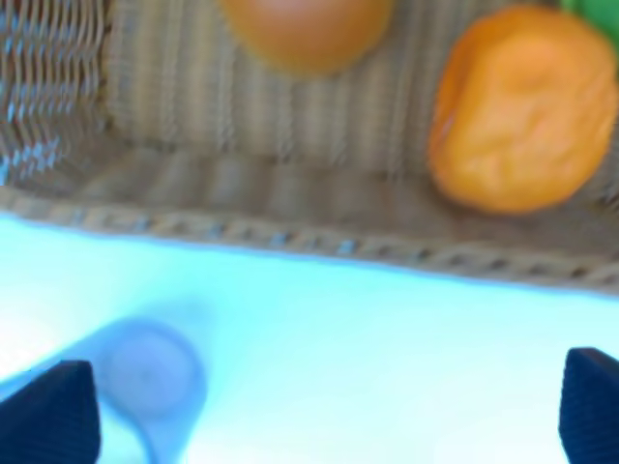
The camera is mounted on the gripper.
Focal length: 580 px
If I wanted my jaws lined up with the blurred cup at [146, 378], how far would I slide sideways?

8.0 centimetres to the left

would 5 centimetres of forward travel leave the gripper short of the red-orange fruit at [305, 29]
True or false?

true

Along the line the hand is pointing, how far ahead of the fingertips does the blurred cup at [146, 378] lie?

about 13.1 centimetres

